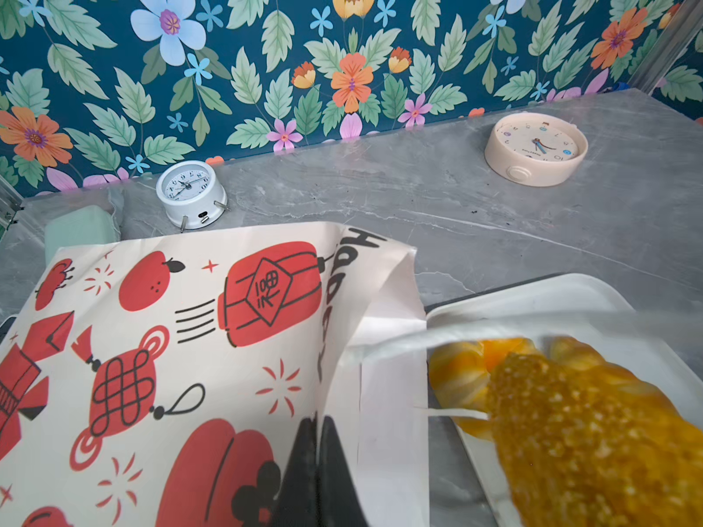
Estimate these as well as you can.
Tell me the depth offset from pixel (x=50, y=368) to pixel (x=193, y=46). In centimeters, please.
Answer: 21.8
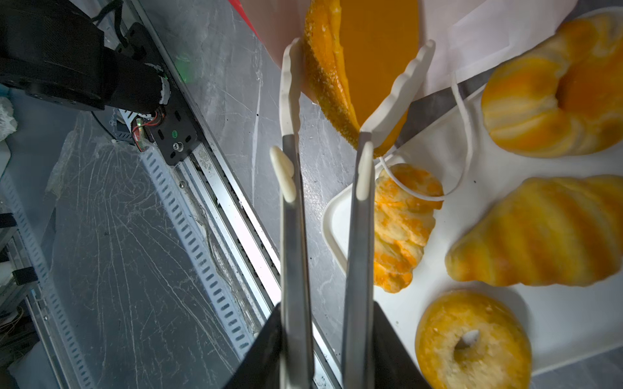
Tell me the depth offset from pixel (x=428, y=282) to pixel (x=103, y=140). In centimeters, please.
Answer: 14.2
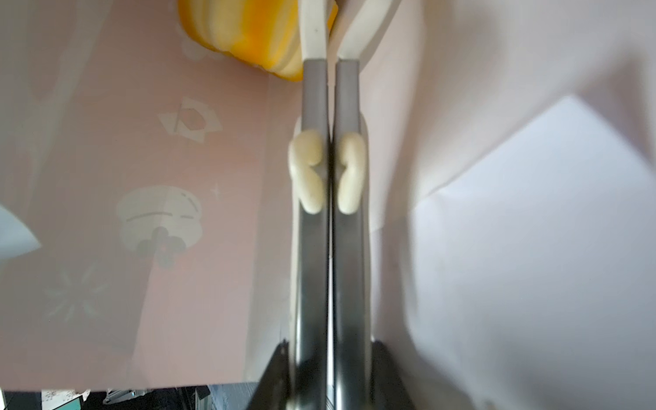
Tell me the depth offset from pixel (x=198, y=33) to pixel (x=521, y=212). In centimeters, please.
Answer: -8.6
